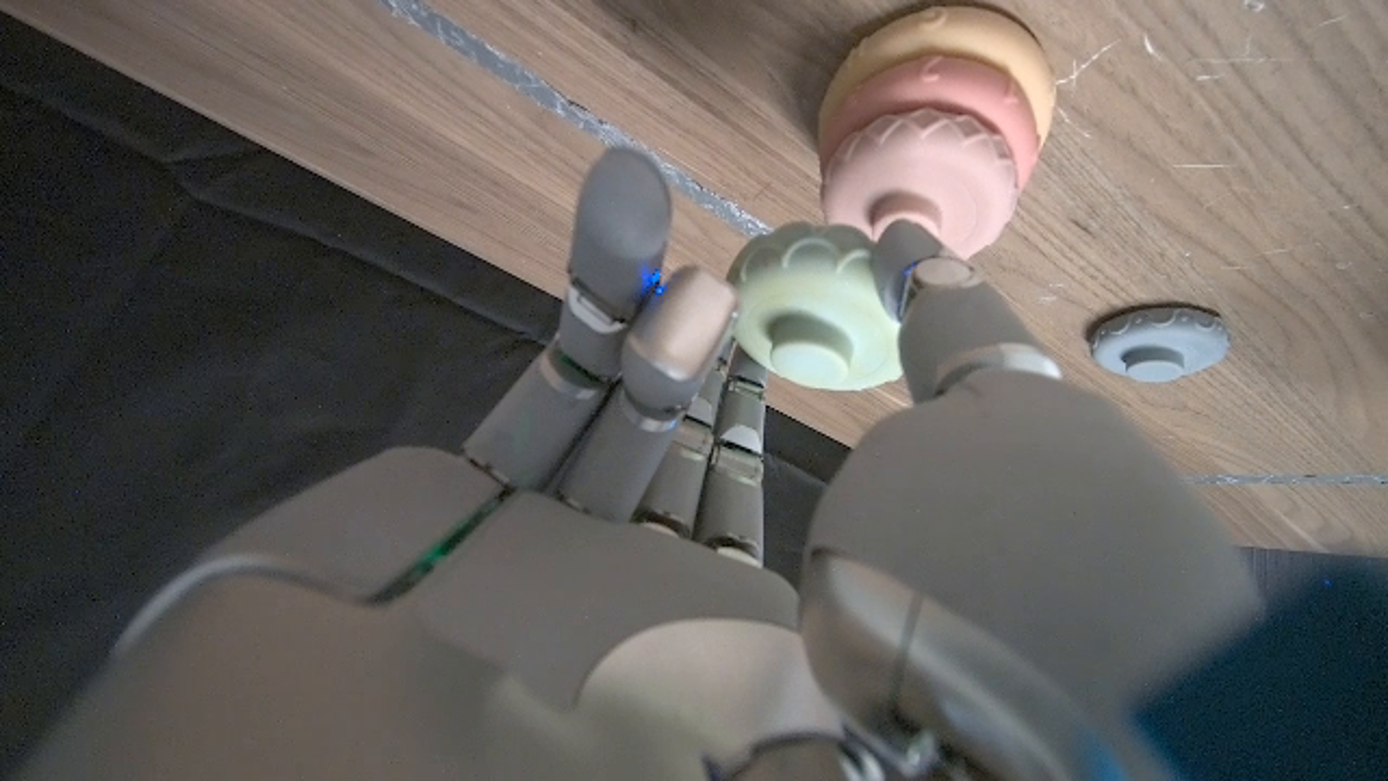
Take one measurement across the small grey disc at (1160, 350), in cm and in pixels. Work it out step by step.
Real size ≈ 4.0 cm
Endpoints: (1160, 309), (1160, 380)
Size in pixels = 380 − 309 = 71 px
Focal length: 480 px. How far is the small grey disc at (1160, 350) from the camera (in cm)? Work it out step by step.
Depth = focal length × real size / size in pixels = 480 × 4.0 / 71 = 27.0 cm
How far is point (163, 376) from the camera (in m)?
0.366
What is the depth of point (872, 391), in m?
0.483
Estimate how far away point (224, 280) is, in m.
0.390
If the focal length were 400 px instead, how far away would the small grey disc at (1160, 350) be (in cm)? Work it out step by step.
Depth = focal length × real size / size in pixels = 400 × 4.0 / 71 = 22.5 cm
